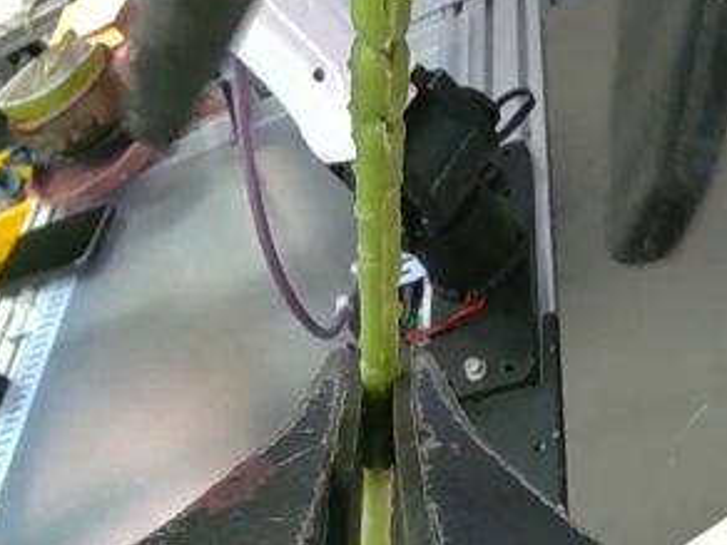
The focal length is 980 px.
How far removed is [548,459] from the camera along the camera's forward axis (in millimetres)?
518

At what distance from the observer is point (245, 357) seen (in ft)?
2.329

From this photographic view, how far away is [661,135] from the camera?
0.090 metres

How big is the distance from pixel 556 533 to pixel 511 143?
616mm

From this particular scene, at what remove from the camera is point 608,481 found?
0.493 m

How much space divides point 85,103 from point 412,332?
481mm

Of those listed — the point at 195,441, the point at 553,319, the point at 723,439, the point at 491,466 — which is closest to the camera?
the point at 491,466

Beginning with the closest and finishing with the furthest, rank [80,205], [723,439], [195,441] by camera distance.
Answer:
[723,439]
[195,441]
[80,205]

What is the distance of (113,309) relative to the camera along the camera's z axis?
0.847 metres

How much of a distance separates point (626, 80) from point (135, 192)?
876 millimetres

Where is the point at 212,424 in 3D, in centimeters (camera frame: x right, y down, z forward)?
(-10.4, 10.5, 68.5)

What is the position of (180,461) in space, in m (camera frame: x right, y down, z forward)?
(-0.125, 0.130, 0.682)

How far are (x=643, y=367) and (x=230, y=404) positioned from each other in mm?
297

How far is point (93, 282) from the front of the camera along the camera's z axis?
0.894 meters

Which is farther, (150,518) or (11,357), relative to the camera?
(11,357)

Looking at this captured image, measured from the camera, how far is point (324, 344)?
667 mm

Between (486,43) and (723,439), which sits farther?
(486,43)

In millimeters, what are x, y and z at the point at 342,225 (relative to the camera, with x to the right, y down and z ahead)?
(-15, -36, 741)

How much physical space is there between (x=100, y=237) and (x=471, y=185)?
18.87 inches

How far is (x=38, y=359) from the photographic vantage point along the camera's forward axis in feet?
2.828

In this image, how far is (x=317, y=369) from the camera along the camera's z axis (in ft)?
2.164

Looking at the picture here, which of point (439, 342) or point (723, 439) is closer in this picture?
point (723, 439)

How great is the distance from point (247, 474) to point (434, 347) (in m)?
0.510
